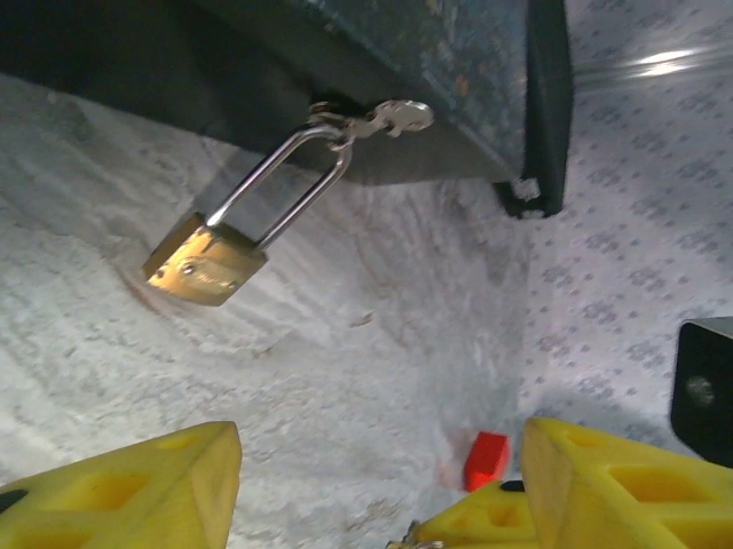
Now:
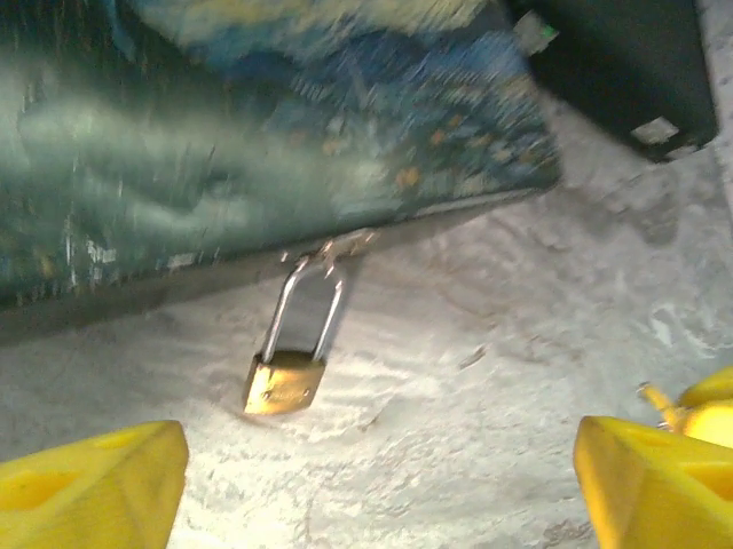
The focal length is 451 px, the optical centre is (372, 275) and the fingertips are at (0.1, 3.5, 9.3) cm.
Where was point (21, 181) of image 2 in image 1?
out of view
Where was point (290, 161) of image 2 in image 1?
out of view
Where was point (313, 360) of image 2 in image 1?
[256, 250]
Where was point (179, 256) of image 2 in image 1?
out of view
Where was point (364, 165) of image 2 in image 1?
[444, 44]
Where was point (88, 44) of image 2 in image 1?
out of view
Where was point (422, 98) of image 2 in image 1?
[482, 23]
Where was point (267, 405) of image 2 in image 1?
[181, 284]
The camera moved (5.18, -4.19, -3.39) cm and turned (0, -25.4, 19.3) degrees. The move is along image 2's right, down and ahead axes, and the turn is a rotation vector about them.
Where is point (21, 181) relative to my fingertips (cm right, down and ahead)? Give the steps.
Match in image 1: out of view, so can't triangulate
Estimated depth ≈ 9.3 cm
Right of the camera = (x − centre x) × depth / focal length = (21 − 372) × 9.3 / 451 = -7.2 cm
Down from the camera = (y − centre y) × depth / focal length = (181 − 275) × 9.3 / 451 = -1.9 cm
Offset = (right, down, depth) − fingertips = (-7.2, -1.9, 9.3) − (0.1, 3.5, 9.3) = (-7.3, -5.4, 0.0) cm
Would closing now pinch that exact spot? no
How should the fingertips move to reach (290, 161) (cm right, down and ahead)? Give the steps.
Match in image 1: out of view, so can't triangulate
Estimated depth ≈ 12.9 cm
Right of the camera = (x − centre x) × depth / focal length = (290 − 372) × 12.9 / 451 = -2.3 cm
Down from the camera = (y − centre y) × depth / focal length = (161 − 275) × 12.9 / 451 = -3.3 cm
Offset = (right, down, depth) − fingertips = (-2.3, -3.3, 12.9) − (0.1, 3.5, 9.3) = (-2.4, -6.8, 3.6) cm
Would closing now pinch that exact spot? no
